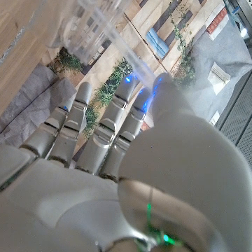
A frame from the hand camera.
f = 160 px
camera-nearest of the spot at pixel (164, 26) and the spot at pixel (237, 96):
The spot at pixel (164, 26).
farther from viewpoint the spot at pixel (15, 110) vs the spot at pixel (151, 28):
The spot at pixel (151, 28).
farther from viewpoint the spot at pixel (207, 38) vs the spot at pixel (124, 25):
The spot at pixel (207, 38).
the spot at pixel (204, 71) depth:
85 centimetres.
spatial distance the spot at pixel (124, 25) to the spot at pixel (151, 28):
13 centimetres.
